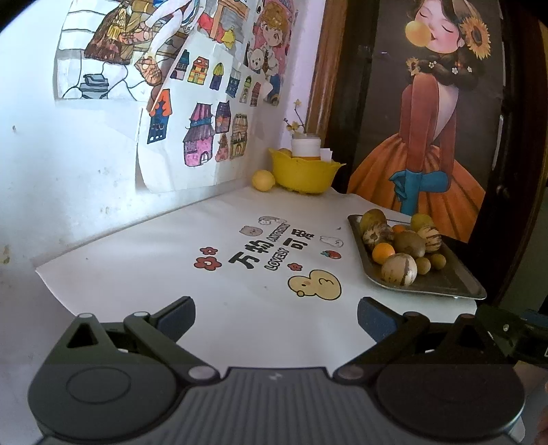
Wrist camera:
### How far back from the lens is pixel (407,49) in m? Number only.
0.71

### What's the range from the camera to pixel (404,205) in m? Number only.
0.95

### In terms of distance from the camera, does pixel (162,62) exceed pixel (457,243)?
no

